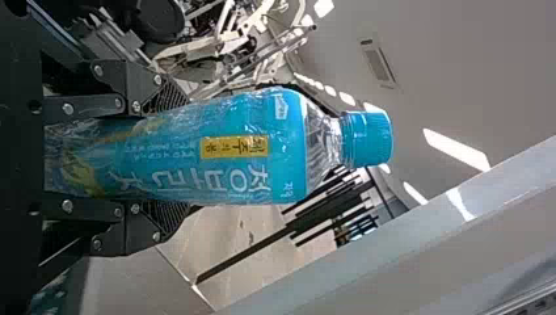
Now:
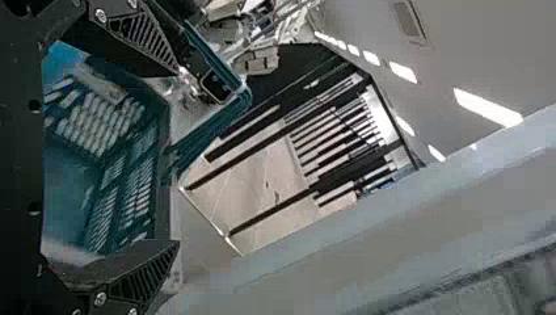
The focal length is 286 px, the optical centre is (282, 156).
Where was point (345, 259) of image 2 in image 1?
out of view
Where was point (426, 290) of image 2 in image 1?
out of view
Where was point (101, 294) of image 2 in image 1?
on the gripper
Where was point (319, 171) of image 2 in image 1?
[297, 208]
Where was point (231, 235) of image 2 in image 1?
[199, 282]
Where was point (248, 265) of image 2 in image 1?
out of view
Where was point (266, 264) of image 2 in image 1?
out of view
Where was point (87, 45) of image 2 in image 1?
moved
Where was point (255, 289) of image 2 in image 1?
out of view
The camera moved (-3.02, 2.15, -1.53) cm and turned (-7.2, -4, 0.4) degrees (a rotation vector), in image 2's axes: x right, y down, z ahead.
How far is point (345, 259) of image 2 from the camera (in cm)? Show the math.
Match in image 1: out of view, so can't triangulate
Depth ≈ 23.6 cm
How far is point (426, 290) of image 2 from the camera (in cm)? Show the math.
Match in image 1: out of view, so can't triangulate
Depth ≈ 25.1 cm
